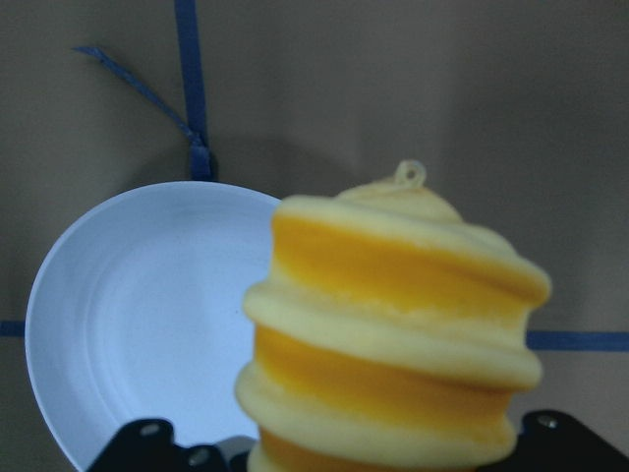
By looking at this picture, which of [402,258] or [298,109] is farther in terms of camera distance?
[298,109]

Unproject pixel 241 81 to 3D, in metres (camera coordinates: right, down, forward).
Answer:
(-0.034, -0.069, 0.205)

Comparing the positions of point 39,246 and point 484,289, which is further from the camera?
point 39,246

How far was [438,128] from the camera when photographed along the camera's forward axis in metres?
0.196

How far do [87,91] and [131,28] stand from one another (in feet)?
0.123

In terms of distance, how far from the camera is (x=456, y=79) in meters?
0.191

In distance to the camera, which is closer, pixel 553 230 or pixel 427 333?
pixel 427 333

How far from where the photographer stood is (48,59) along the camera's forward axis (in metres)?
0.217

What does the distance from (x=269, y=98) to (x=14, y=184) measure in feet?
0.476

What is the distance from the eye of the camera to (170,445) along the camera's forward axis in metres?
0.105

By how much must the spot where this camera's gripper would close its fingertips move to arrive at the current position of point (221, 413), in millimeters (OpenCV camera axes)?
(-63, 38, 86)

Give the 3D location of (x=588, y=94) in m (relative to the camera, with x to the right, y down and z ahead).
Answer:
(0.110, -0.057, 0.184)

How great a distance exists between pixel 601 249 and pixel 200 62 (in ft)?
0.641

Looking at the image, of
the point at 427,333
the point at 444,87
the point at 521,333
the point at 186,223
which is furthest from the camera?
the point at 186,223

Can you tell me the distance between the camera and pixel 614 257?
0.649 ft

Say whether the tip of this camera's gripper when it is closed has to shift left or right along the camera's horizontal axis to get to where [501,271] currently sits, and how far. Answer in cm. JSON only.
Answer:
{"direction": "right", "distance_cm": 6.0}

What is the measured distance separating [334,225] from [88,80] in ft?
0.580

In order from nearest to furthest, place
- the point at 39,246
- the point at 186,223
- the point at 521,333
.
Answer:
the point at 521,333 → the point at 186,223 → the point at 39,246

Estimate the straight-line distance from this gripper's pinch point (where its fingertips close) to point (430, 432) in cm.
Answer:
7.4

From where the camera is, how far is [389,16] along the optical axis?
18.9cm

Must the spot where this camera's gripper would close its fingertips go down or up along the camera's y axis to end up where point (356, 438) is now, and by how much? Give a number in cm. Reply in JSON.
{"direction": "up", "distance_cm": 1.9}

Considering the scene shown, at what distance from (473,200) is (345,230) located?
0.121 meters

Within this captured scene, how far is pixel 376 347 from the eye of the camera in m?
0.089

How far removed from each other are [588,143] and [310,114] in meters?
0.117

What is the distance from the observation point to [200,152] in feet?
0.701

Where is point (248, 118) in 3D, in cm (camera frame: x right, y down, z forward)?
(-3.1, -5.4, 20.9)

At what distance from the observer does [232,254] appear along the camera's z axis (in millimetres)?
223
